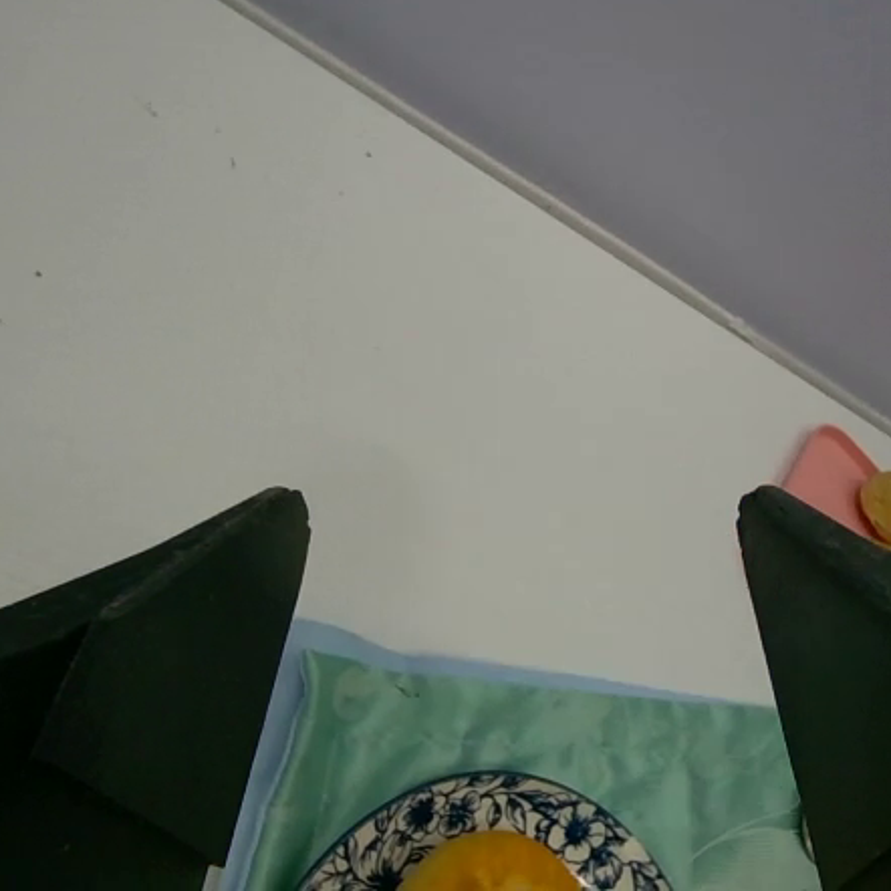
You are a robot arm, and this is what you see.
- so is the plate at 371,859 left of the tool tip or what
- yes
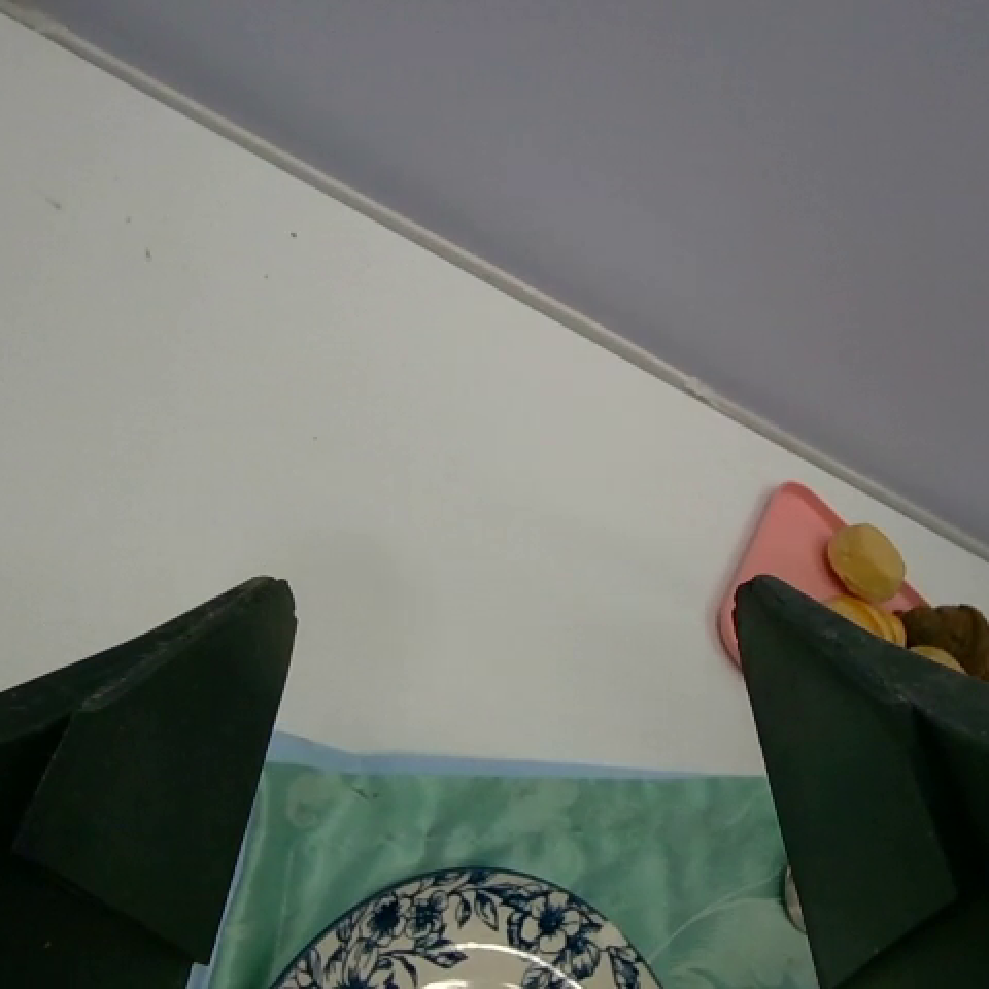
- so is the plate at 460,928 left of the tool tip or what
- yes
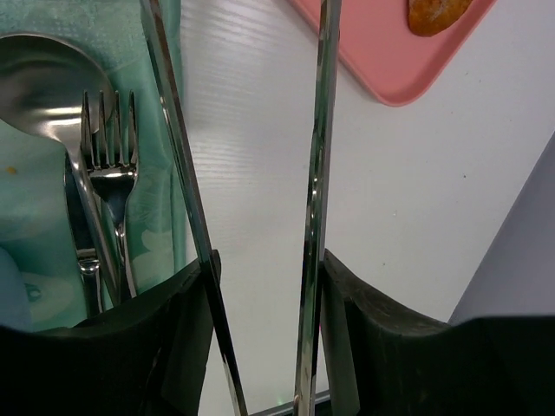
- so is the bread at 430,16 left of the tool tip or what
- no
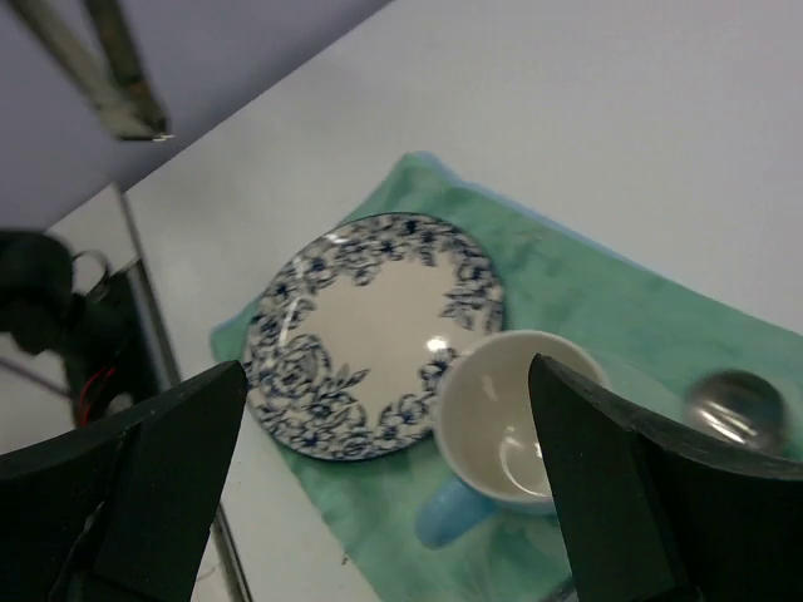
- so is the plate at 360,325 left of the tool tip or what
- yes
